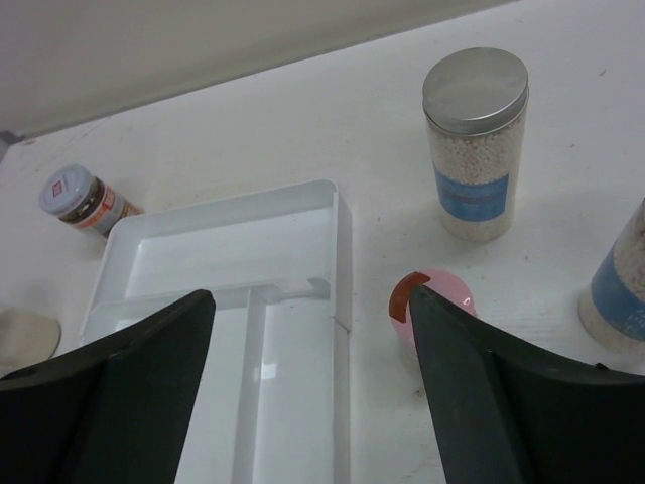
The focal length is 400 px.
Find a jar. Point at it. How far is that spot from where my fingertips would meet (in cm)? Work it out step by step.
Where the fingertips would meet: at (311, 297), depth ≈ 14.9 cm
Jar: at (476, 91), depth ≈ 22.2 cm
Forward = object depth - fingertip depth = 22.2 - 14.9 = 7.3 cm
Right of the fingertips ≈ 9.1 cm
Down from the fingertips ≈ -10.6 cm
Total distance = sqrt(forward^2 + right^2 + down^2) = sqrt(7.3^2 + 9.1^2 + (-10.6)^2) = 15.8 cm
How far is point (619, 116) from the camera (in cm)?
34.7
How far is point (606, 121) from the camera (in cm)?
34.9
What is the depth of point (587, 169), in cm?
33.5
